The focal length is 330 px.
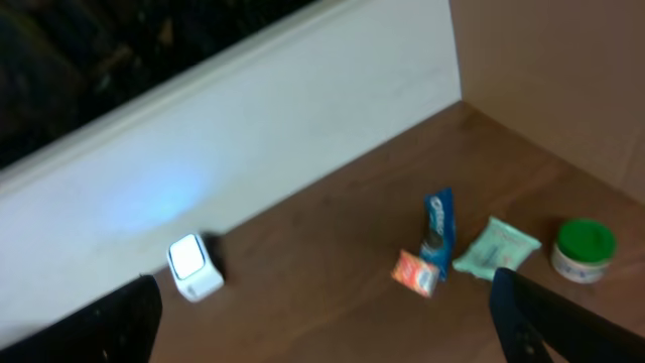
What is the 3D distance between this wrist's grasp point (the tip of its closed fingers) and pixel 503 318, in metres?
0.051

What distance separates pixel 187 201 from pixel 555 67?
778 mm

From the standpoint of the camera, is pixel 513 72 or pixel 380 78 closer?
pixel 513 72

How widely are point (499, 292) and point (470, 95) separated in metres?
0.852

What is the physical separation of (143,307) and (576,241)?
59.3 cm

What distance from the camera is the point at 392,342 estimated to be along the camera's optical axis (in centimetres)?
54.7

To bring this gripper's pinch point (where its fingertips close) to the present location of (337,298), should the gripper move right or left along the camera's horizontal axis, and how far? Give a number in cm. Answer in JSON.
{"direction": "right", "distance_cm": 3.4}

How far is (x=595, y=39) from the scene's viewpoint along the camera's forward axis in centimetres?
47.5

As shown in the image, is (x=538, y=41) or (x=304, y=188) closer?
(x=538, y=41)

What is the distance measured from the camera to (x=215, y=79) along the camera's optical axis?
2.039 ft

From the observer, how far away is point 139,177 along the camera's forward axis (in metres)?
0.679

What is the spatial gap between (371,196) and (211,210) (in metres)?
0.388

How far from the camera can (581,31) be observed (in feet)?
1.595

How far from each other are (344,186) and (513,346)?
737mm

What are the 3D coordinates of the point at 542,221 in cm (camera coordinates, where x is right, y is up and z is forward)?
(40.8, -7.5, 59.2)

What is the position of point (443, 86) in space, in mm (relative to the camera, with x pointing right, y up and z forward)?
(319, 241, 837)

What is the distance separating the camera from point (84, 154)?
61.4 cm

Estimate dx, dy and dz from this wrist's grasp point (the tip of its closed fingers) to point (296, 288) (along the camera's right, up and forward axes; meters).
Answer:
(-0.047, -0.190, 0.583)

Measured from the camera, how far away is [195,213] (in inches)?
30.80

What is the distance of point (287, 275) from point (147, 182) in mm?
359

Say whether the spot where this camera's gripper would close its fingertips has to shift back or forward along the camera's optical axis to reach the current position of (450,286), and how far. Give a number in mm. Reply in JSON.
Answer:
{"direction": "forward", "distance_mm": 479}

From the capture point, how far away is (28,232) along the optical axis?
658 millimetres

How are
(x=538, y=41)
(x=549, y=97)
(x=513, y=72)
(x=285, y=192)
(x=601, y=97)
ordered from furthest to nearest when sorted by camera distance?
(x=285, y=192) → (x=513, y=72) → (x=549, y=97) → (x=538, y=41) → (x=601, y=97)

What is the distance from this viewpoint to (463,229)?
2.086ft

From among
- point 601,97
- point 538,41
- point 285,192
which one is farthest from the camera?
point 285,192

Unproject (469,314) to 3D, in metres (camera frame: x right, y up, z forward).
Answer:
(0.246, -0.220, 0.535)

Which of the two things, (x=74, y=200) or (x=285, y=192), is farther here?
(x=285, y=192)
